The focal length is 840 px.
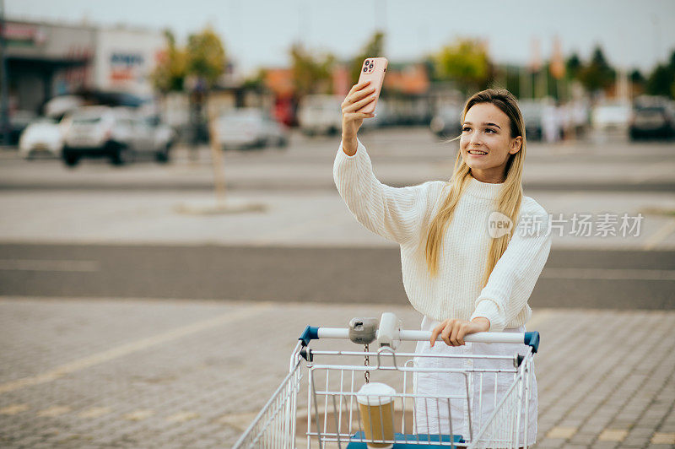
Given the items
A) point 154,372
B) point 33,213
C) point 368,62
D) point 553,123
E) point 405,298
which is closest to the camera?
point 368,62

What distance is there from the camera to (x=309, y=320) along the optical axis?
7.64 meters

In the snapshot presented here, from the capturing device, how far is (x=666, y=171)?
74.1ft

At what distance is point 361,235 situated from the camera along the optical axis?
42.8ft

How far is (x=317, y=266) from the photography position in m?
10.5

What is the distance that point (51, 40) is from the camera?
49156mm

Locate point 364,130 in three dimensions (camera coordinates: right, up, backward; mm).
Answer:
(1568, 5380, -48188)

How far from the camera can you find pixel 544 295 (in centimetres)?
862

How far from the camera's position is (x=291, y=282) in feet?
31.2

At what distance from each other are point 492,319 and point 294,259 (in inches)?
335

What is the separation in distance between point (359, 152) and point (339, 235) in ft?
34.5

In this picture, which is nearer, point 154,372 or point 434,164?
point 154,372

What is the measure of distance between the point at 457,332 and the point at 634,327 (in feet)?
17.2

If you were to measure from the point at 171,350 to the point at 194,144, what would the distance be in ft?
83.5

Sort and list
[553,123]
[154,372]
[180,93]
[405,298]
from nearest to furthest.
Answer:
1. [154,372]
2. [405,298]
3. [553,123]
4. [180,93]

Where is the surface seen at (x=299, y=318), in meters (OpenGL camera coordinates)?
(-0.35, -0.87, -7.77)

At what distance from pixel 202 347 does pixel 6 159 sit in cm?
2995

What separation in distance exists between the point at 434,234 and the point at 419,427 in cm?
64

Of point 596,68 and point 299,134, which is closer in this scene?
point 299,134

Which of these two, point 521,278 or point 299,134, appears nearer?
point 521,278

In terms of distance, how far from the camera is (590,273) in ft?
32.4

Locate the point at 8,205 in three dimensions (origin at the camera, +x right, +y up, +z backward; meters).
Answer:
(-6.90, 0.40, -17.70)

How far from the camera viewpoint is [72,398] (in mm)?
5605
